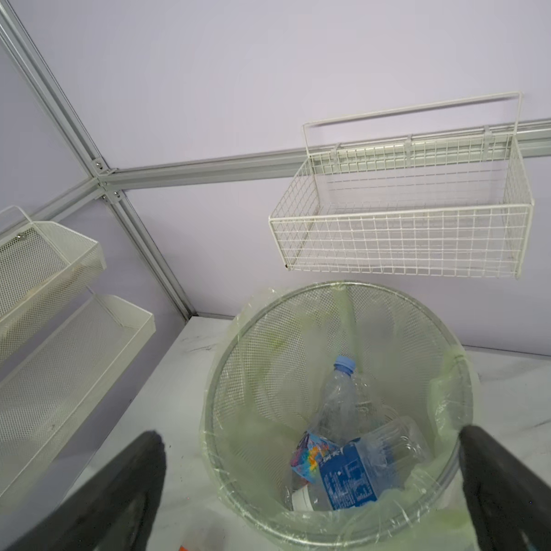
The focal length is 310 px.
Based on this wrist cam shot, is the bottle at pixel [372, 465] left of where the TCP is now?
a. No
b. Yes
a. No
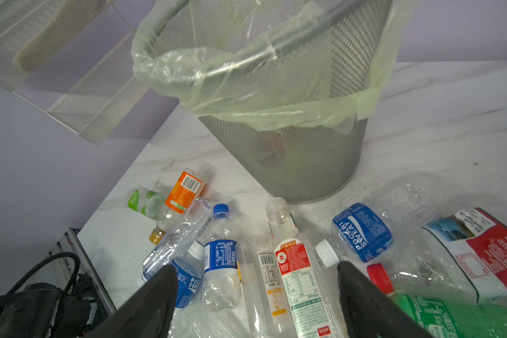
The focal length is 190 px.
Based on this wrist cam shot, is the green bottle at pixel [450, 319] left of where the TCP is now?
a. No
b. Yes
a. No
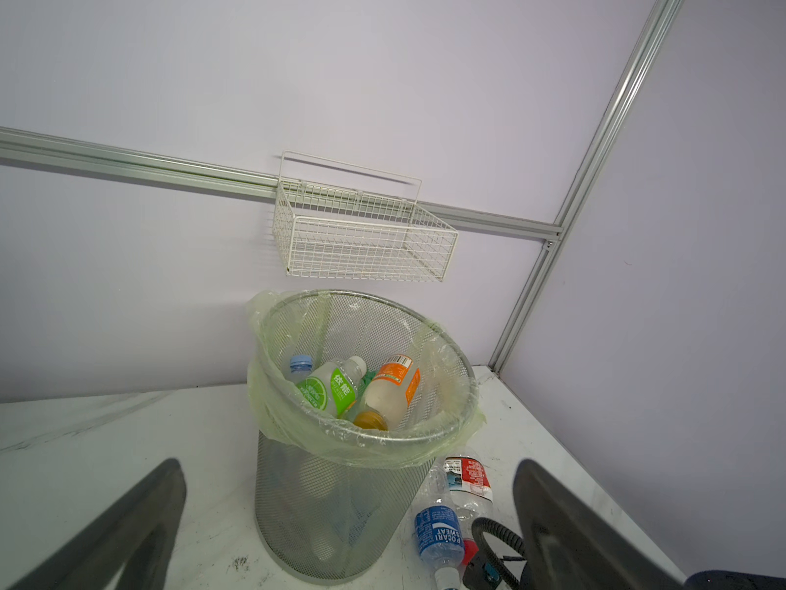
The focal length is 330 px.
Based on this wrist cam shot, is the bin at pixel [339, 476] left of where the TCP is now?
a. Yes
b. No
a. Yes
